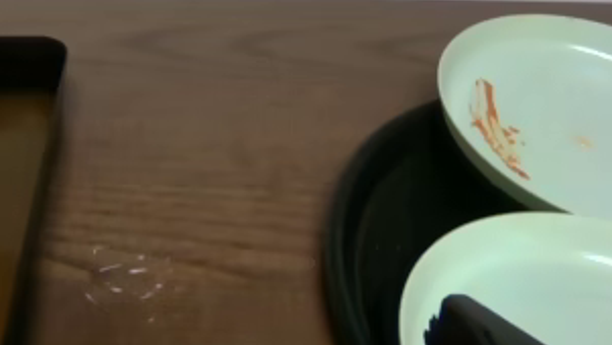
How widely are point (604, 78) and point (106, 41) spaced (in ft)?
1.163

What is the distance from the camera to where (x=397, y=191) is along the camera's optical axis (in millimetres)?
390

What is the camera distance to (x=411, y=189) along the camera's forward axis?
1.290 feet

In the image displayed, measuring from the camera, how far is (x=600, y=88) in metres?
0.465

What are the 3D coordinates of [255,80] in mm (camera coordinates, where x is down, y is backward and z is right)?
(-67, -479, -38)

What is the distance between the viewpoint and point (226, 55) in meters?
0.506

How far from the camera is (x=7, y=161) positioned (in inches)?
14.43

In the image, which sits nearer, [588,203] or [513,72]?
[588,203]

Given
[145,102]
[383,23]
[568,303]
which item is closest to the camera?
[568,303]

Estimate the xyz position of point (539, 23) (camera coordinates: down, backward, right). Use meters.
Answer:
(-0.104, -0.479, 0.157)

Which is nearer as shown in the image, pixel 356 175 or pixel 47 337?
pixel 47 337

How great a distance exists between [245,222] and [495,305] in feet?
0.411

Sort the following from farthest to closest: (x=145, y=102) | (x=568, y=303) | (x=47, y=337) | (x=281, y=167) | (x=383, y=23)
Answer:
(x=383, y=23) → (x=145, y=102) → (x=281, y=167) → (x=568, y=303) → (x=47, y=337)

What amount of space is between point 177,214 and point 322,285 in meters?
0.086

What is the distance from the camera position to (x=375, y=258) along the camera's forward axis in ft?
1.133

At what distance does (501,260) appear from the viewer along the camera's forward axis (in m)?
0.346

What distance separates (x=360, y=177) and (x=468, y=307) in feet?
0.947

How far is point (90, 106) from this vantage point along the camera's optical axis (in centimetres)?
42.7

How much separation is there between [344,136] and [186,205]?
123 millimetres

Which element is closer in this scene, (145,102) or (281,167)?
(281,167)

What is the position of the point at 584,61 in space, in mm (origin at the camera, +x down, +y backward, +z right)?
(-76, -476, 182)

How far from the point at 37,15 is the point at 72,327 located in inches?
13.32

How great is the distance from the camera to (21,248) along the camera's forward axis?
0.290 metres
